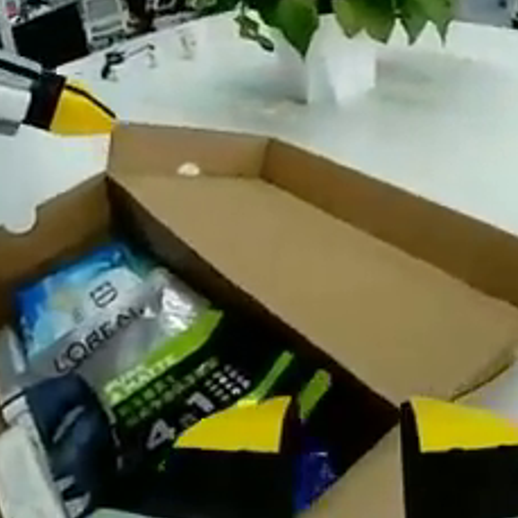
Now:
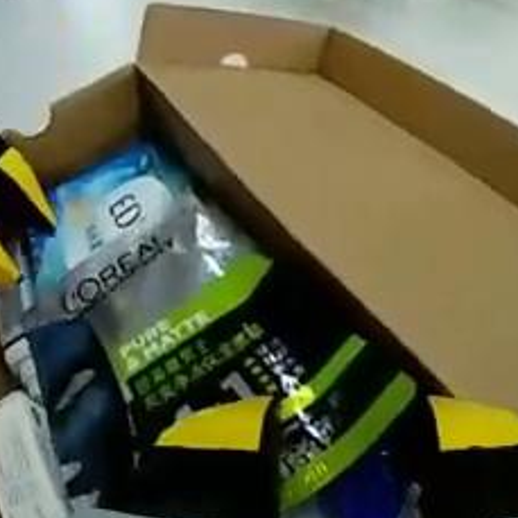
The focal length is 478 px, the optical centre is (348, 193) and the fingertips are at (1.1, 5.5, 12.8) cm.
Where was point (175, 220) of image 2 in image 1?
[145, 295]
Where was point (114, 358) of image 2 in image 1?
[100, 394]
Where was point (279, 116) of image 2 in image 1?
[229, 212]
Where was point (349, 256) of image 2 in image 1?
[289, 304]
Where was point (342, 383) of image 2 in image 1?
[277, 387]
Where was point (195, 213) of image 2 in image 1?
[162, 288]
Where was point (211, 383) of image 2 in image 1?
[179, 402]
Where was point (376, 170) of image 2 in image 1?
[307, 246]
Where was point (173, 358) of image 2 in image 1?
[148, 389]
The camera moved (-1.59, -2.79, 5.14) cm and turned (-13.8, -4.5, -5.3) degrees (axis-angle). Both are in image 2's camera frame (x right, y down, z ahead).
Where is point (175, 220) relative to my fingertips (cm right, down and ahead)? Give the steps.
Same point in image 1: (145, 295)
Lens distortion: too large to triangulate
Depth ≈ 22.0 cm
Right of the camera ≈ -8.3 cm
Down from the camera ≈ 1.3 cm
From the fingertips = (right, down, depth) - fingertips = (-8.3, 1.3, 22.0) - (1.1, 5.5, 12.8) = (-9.4, -4.2, 9.2) cm
Would the fingertips close on that exact spot? no
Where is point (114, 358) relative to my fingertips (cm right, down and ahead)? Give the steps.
Same point in image 1: (100, 394)
Lens distortion: too large to triangulate
Depth ≈ 16.0 cm
Right of the camera ≈ -9.0 cm
Down from the camera ≈ 6.3 cm
From the fingertips = (right, down, depth) - fingertips = (-9.0, 6.3, 16.0) - (1.1, 5.5, 12.8) = (-10.1, 0.8, 3.2) cm
Would the fingertips close on that exact spot? no
